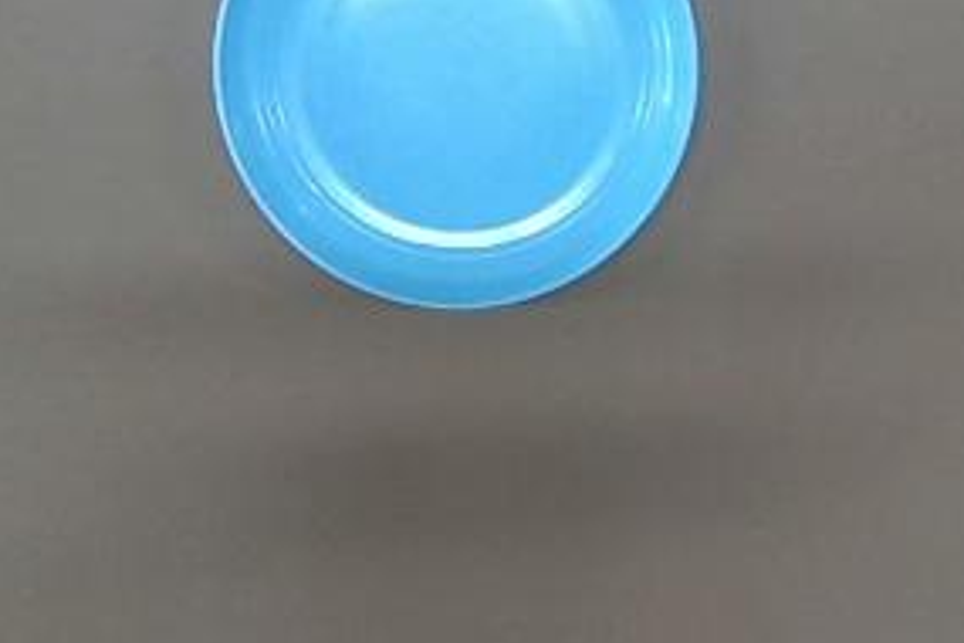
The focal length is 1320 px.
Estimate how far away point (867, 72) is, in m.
0.565
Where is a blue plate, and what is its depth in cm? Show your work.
Position in the image: (454, 55)
Opposite edges: (214, 65), (695, 65)
Apparent span = 695 − 214 = 481 px
True span ≈ 19.7 cm
Depth = focal length × true span / apparent span = 1320 × 19.7 / 481 = 54.1 cm
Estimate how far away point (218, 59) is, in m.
0.530
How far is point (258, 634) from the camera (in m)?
0.600
